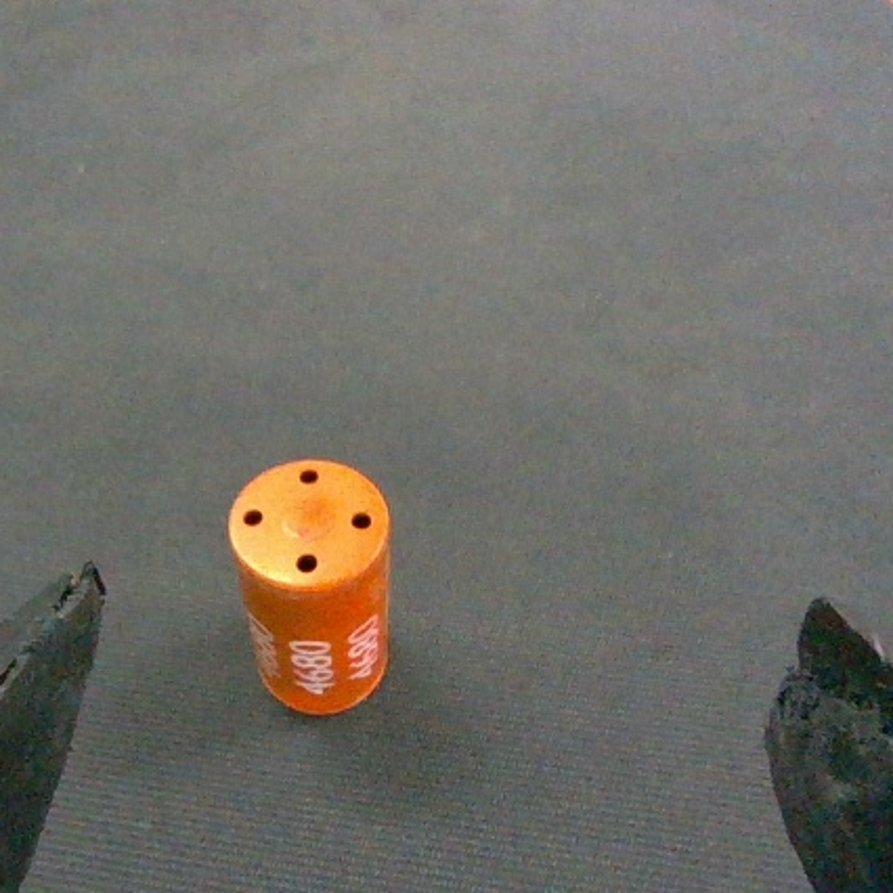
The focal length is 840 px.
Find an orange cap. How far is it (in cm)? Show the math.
Pixel: (311, 525)
Opposite edges: (242, 586), (386, 586)
Size in the image = 386 − 242 = 144 px
Actual size ≈ 4.1 cm
Depth = focal length × actual size ÷ size in the image = 840 × 4.1 ÷ 144 = 23.9 cm
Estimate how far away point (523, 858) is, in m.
0.248
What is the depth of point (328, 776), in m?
0.265
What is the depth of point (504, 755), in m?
0.269
